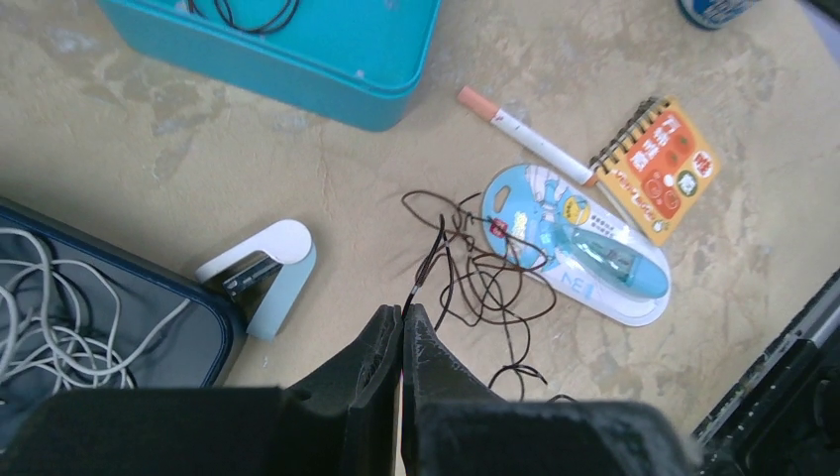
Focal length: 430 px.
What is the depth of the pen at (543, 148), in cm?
32.3
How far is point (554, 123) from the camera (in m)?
0.331
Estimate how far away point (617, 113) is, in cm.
34.7
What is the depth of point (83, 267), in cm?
23.5
